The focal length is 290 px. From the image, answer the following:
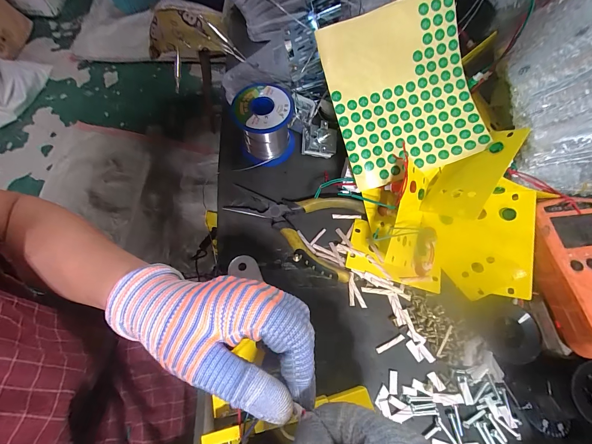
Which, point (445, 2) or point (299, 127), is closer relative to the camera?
point (445, 2)

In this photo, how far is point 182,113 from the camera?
148.8 cm

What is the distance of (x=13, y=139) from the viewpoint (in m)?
1.36

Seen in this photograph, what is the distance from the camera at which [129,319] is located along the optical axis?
0.18 meters

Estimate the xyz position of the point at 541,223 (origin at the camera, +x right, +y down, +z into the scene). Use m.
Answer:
(0.214, 0.002, 0.250)

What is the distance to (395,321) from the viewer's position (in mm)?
274

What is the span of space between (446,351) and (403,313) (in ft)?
0.16

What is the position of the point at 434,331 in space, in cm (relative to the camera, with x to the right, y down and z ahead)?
(13.0, 10.3, 27.1)

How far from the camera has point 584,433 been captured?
22.8 cm

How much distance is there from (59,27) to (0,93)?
763mm

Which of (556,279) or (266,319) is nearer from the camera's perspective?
(266,319)

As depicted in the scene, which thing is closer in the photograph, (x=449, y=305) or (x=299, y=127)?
(x=449, y=305)

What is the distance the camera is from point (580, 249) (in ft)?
0.78

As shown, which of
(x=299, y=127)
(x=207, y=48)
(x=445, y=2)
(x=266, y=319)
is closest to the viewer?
(x=266, y=319)

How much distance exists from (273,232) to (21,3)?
260.7 cm

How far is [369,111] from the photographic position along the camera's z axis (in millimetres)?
277

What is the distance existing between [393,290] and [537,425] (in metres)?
0.15

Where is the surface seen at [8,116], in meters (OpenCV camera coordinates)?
(-1.402, -0.516, 1.404)

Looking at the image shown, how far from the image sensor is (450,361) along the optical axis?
0.26 metres

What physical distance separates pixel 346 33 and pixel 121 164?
132.6cm

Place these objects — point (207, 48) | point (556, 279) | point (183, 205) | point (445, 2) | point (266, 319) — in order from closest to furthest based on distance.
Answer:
point (266, 319)
point (556, 279)
point (445, 2)
point (207, 48)
point (183, 205)

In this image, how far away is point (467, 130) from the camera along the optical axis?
0.28 metres

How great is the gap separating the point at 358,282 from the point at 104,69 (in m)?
1.97
